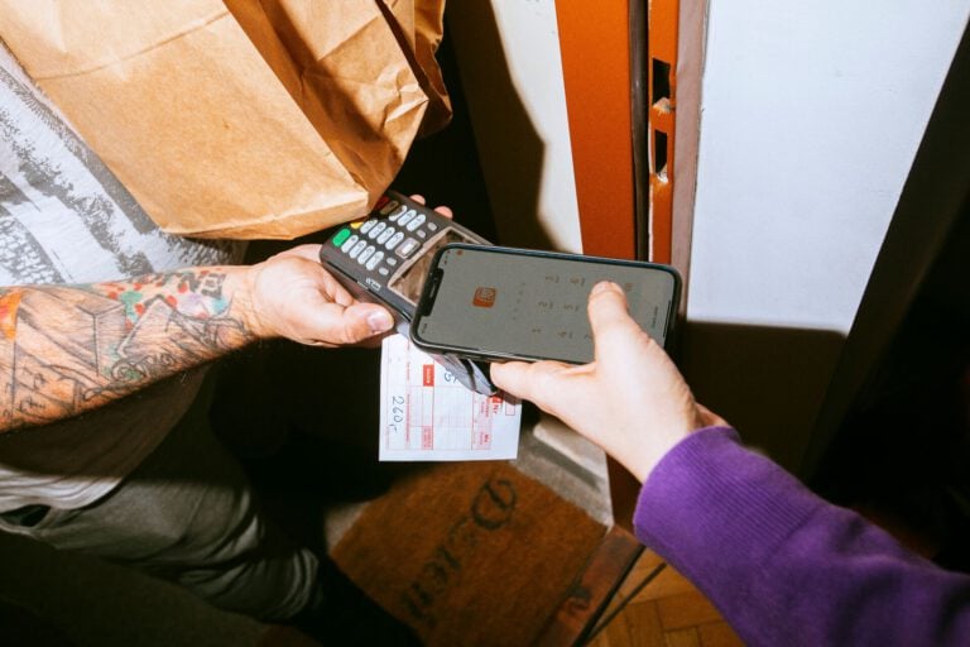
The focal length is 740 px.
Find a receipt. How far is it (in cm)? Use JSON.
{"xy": [440, 412], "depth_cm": 50.2}
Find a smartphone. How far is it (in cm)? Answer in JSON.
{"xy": [532, 302], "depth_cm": 42.7}
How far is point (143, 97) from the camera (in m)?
0.360
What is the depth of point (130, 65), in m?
0.348
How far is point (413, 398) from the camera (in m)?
0.497
